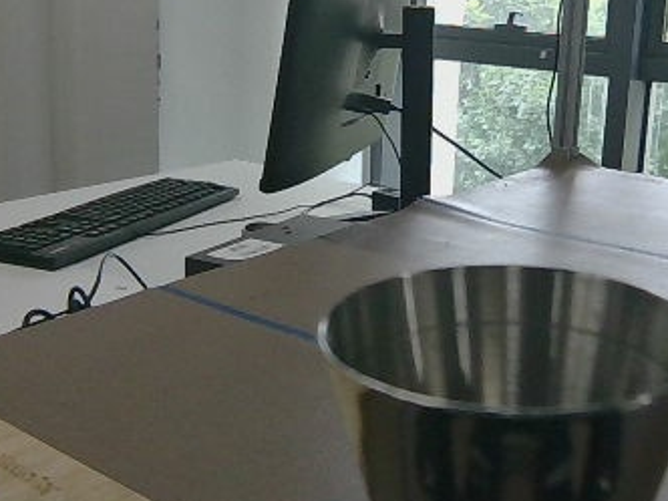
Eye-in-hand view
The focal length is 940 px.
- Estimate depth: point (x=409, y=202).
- 121.4 centimeters
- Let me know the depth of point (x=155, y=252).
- 123.7 centimeters
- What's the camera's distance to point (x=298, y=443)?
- 55.9 centimeters
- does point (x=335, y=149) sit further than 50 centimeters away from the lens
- yep
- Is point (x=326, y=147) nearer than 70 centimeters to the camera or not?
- nope
